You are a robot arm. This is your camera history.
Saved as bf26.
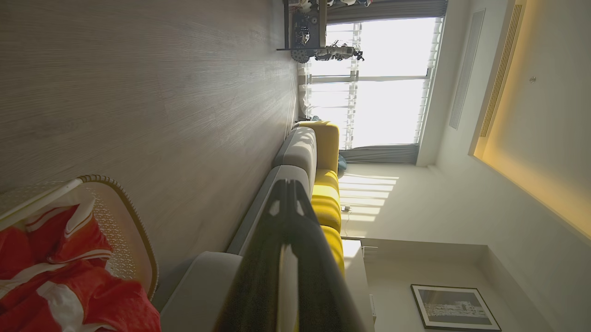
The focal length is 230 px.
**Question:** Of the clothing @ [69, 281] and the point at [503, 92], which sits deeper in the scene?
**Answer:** The point at [503, 92].

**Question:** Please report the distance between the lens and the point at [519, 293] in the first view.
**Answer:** 2.05 m.

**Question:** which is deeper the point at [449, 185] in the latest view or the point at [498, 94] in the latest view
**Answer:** The point at [449, 185] in the latest view.

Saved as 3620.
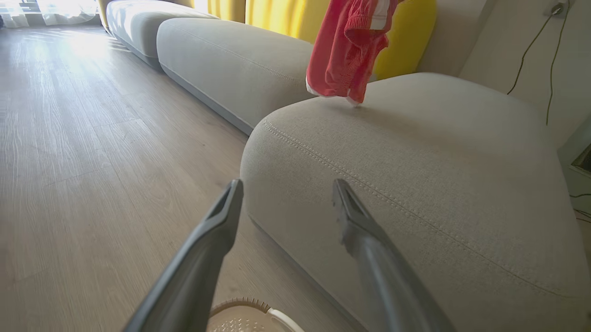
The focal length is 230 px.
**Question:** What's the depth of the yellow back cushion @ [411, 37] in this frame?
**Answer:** 1.01 m.

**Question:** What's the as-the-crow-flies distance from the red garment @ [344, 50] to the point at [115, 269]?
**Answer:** 0.66 m.

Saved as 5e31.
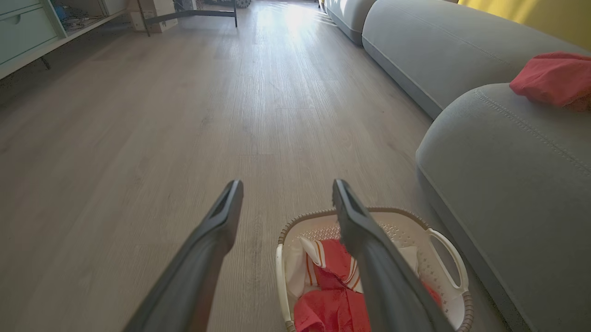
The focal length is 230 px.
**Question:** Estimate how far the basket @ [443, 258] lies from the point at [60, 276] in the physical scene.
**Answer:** 0.80 m.

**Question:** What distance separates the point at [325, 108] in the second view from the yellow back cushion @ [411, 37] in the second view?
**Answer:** 0.85 m.

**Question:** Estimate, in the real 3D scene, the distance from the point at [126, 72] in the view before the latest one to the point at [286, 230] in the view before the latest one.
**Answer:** 1.66 m.

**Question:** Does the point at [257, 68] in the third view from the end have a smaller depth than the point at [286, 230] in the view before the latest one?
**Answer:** Nope.

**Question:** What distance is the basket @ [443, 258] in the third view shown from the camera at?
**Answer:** 0.39 m.

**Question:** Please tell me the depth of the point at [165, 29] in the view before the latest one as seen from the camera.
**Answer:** 1.22 m.

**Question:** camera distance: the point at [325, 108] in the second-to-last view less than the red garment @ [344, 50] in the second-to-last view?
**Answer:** Nope.

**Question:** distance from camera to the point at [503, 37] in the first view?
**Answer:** 2.70 m.

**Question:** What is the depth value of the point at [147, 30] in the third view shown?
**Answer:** 1.74 m.

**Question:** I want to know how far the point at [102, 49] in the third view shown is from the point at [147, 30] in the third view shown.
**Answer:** 0.37 m.

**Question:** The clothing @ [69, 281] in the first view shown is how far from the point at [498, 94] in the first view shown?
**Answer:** 4.23 m.

